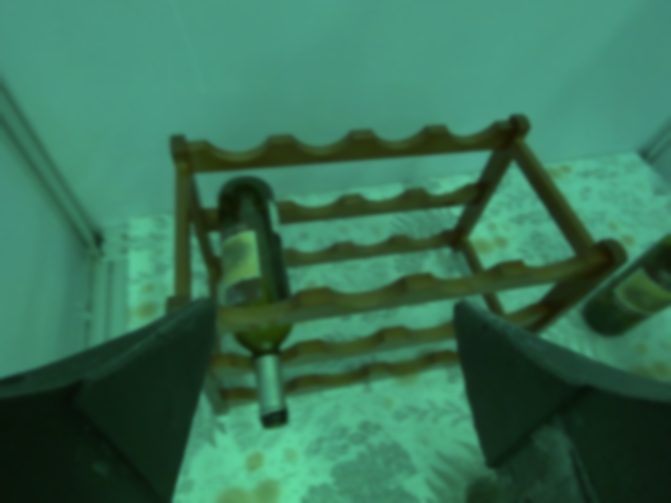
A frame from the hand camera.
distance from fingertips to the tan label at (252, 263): 0.309 m.
